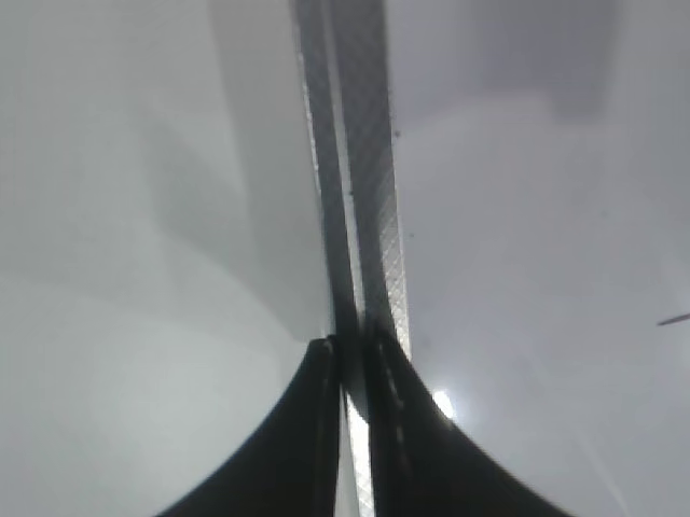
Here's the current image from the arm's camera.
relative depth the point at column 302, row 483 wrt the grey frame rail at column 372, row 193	-48 mm.
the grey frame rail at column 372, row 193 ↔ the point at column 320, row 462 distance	60 mm.
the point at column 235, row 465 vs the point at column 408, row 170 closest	The point at column 235, row 465.
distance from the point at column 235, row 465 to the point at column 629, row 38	100 mm.
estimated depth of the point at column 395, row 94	109 mm.
